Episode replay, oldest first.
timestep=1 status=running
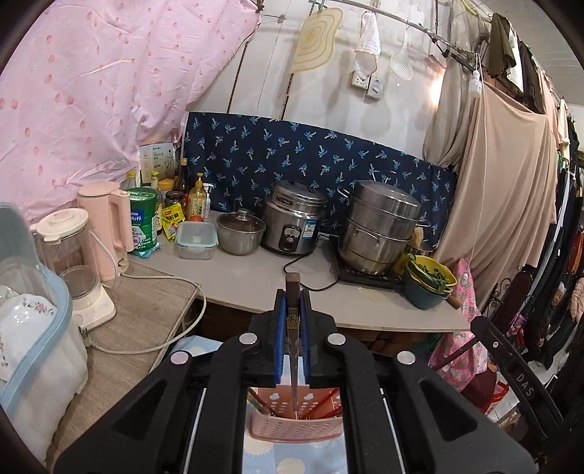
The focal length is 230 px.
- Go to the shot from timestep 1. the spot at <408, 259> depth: 84 centimetres
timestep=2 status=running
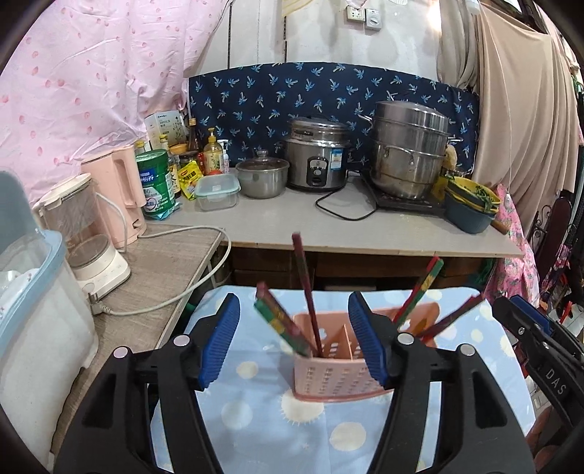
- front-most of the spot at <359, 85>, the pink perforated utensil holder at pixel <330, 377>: The pink perforated utensil holder at pixel <330, 377>
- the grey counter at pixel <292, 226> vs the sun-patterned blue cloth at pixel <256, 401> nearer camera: The sun-patterned blue cloth
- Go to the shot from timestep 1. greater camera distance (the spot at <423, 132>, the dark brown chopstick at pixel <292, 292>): The spot at <423, 132>
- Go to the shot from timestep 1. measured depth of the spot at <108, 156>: 49 centimetres
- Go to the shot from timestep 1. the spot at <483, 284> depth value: 101 centimetres
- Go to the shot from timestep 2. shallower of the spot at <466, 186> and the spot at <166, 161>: The spot at <166, 161>
